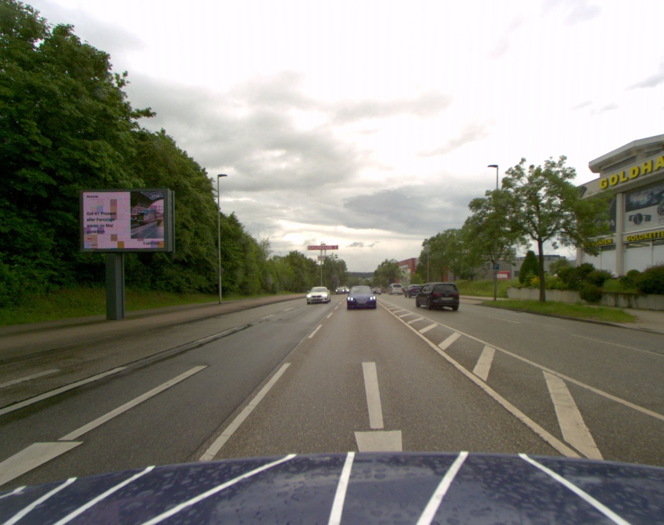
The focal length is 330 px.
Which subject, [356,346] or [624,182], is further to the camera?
[624,182]

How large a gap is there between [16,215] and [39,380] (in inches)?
551

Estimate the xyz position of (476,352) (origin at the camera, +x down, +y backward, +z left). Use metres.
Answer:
(2.12, -7.56, -3.45)

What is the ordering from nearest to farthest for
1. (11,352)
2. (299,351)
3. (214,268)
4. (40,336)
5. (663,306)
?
(299,351)
(11,352)
(40,336)
(663,306)
(214,268)

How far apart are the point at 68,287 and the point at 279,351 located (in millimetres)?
18065

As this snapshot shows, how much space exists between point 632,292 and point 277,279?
4644cm

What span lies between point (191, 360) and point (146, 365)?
2.96 feet

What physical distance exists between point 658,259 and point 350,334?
89.3ft

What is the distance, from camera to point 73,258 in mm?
19425

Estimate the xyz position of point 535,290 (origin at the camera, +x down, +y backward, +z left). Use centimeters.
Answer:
(260, -3013, -1919)

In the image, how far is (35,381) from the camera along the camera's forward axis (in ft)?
21.5

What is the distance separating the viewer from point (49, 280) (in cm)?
1950

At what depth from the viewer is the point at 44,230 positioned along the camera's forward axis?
1736cm

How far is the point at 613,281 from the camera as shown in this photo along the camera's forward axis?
21628 millimetres

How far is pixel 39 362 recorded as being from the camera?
8275mm

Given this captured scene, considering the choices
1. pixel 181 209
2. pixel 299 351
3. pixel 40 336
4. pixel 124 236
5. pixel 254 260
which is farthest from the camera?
pixel 254 260

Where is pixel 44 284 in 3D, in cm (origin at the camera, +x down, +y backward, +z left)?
(125, -1866, 1509)

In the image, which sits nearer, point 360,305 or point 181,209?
point 360,305

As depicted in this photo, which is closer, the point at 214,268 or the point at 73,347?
the point at 73,347

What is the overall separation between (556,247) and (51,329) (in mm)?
26796

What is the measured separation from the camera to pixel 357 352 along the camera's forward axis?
7988 millimetres

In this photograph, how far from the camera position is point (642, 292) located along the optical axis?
743 inches

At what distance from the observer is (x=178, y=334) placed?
39.8ft
